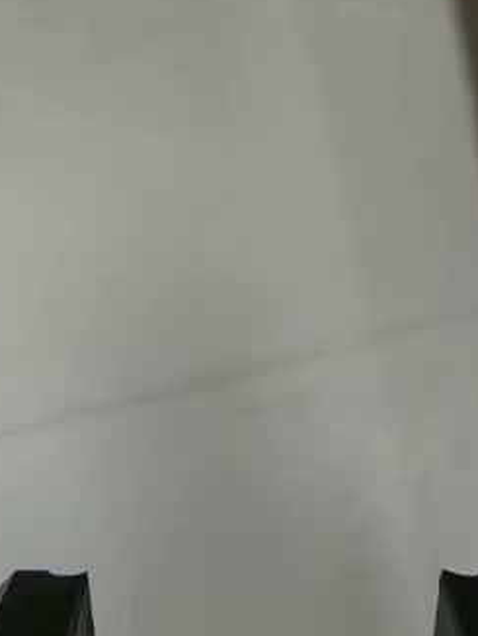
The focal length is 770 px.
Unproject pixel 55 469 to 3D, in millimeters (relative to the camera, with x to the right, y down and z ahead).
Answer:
(-45, 37, 198)

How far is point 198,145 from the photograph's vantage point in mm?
171

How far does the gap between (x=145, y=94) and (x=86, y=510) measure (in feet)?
0.343

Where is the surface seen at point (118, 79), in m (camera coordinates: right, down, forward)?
(-0.027, -0.053, 0.167)

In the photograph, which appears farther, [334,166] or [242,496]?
[242,496]

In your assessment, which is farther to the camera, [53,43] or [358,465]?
[358,465]

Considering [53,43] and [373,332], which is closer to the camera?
[53,43]

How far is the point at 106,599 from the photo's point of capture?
0.690 ft

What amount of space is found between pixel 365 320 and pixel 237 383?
3.4 cm

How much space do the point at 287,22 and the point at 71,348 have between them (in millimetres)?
91

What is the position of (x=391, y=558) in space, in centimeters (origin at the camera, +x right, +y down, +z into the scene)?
(3.9, 6.1, 20.5)

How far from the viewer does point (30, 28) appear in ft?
0.537

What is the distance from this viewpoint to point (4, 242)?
7.08 inches

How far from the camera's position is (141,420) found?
0.635 feet

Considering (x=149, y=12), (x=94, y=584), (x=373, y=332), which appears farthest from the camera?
(x=94, y=584)

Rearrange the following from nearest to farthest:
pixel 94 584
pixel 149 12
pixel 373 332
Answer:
pixel 149 12 < pixel 373 332 < pixel 94 584

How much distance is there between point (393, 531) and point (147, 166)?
11.1 centimetres

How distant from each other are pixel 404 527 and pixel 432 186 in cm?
8.8

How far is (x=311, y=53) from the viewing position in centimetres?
16.5

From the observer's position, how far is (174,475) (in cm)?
19.8

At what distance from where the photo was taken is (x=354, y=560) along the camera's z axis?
0.674ft

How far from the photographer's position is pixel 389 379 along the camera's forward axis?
0.190 m

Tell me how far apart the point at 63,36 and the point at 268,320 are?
0.262ft
